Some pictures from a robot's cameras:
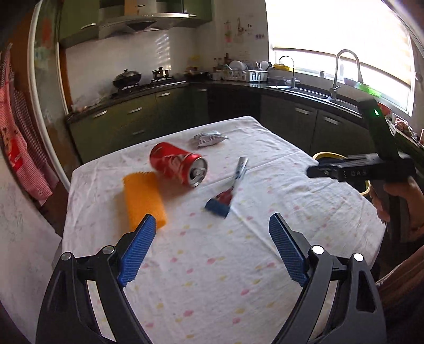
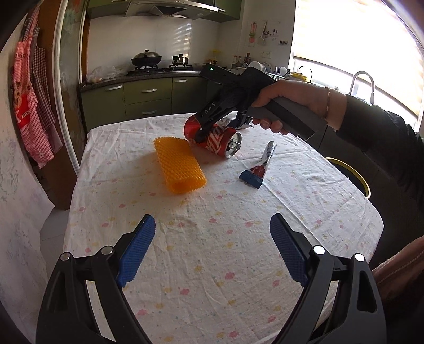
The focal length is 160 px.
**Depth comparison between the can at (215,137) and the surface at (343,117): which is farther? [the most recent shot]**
Probably the can at (215,137).

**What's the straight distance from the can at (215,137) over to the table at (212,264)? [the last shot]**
Roughly 21.2 centimeters.

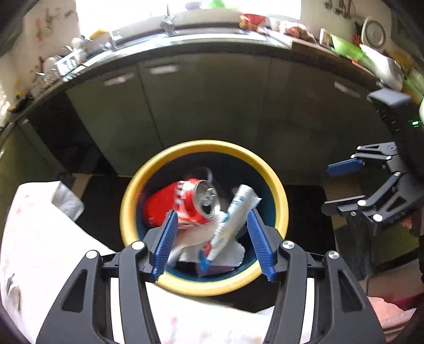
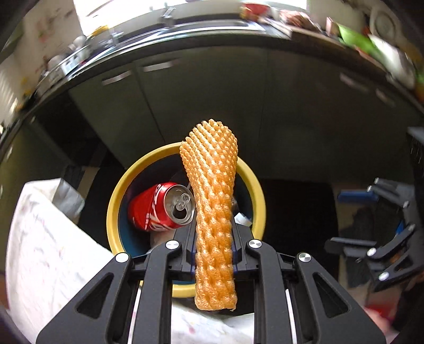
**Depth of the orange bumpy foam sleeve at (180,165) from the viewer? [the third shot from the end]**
The camera is 24.3 centimeters from the orange bumpy foam sleeve at (180,165).

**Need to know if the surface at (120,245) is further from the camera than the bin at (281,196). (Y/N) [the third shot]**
Y.

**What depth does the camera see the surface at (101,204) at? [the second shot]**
Approximately 19.8 centimeters.

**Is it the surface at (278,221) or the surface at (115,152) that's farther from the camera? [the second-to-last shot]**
The surface at (115,152) is farther.

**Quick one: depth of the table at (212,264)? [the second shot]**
Close to 15.7 centimeters.

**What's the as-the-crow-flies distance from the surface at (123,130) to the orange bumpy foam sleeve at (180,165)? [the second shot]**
22.7 centimeters

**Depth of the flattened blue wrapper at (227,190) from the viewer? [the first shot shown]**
It's about 26.3 centimeters away.

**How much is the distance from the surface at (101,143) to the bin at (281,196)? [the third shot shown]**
Around 84.6 centimeters, point to point.

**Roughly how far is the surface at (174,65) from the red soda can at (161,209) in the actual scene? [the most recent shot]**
Just about 41.4 centimeters.

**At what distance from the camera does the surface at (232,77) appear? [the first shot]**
The camera is 135.4 centimeters from the surface at (232,77).

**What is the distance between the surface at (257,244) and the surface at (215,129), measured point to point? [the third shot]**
My estimate is 55.7 centimeters.

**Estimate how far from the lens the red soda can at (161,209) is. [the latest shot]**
The red soda can at (161,209) sits about 19.6 centimeters away.

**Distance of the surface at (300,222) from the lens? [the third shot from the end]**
Roughly 21.0 centimeters from the viewpoint.

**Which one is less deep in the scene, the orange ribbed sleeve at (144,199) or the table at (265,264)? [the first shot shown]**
Going with the table.

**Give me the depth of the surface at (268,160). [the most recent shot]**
Roughly 72.9 centimeters from the viewpoint.

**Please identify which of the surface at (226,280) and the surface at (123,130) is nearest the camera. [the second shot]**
The closer one is the surface at (226,280).

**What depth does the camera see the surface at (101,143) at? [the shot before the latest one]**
Approximately 70.1 centimeters.

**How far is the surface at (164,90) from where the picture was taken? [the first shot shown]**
Depth: 138.8 centimeters.

